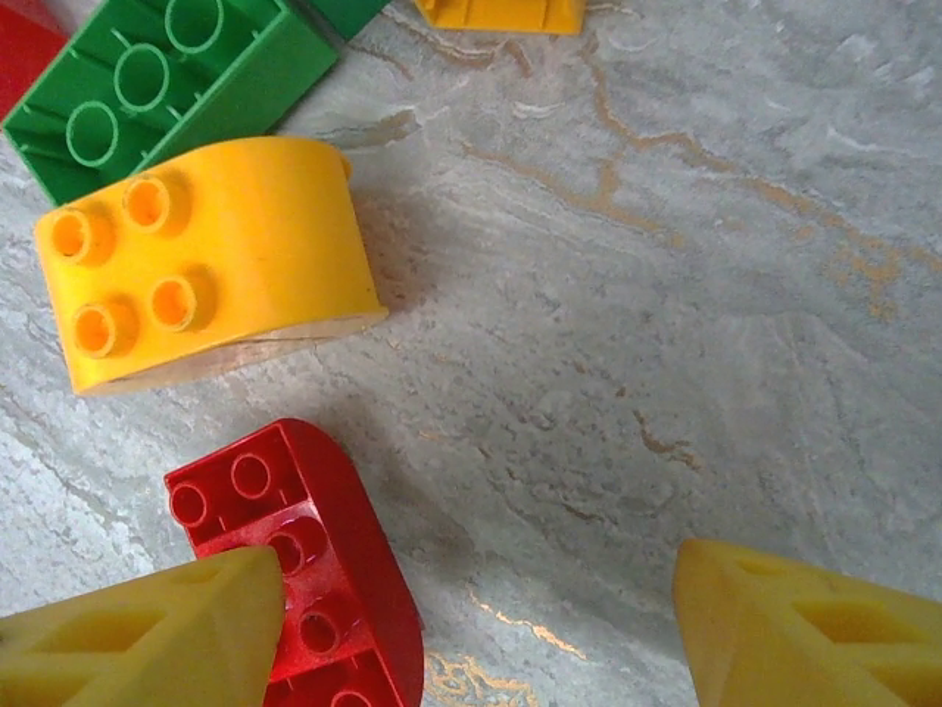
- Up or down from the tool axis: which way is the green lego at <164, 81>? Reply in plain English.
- It's up.
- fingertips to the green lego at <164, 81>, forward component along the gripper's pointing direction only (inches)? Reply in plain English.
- Still 2.3 in.
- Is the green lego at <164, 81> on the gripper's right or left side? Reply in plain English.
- Easy: left.
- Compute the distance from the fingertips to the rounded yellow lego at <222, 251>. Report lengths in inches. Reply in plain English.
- It's 2.6 in.
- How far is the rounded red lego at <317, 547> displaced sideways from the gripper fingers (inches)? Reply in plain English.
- Looks like 1.2 in to the left.
